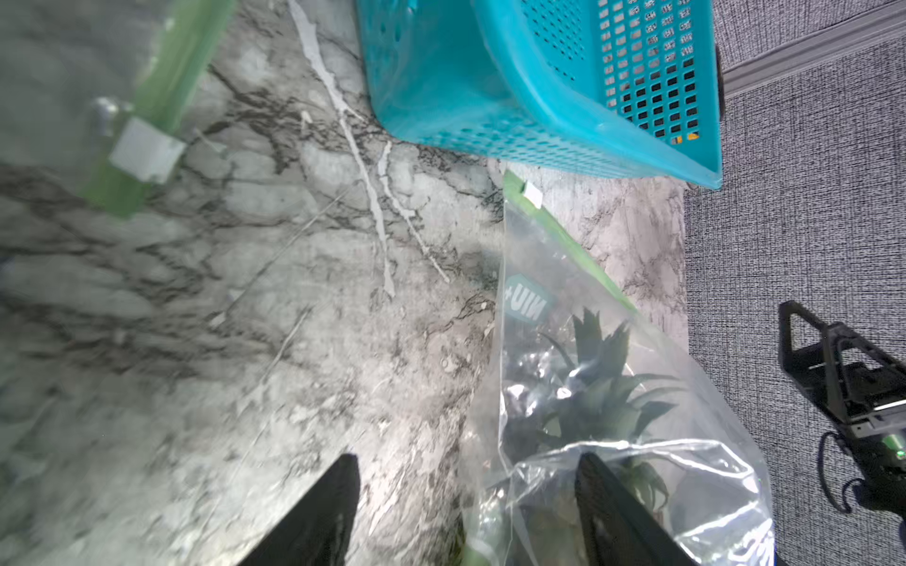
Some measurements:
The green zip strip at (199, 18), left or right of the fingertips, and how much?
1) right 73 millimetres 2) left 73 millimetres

2

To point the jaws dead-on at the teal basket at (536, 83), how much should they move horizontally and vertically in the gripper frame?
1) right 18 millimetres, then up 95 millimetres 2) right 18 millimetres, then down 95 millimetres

1

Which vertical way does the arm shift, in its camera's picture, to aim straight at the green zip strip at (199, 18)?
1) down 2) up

2

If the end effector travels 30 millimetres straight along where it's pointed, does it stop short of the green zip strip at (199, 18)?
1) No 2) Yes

2

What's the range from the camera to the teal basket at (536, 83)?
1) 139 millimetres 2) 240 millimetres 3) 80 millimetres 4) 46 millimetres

3

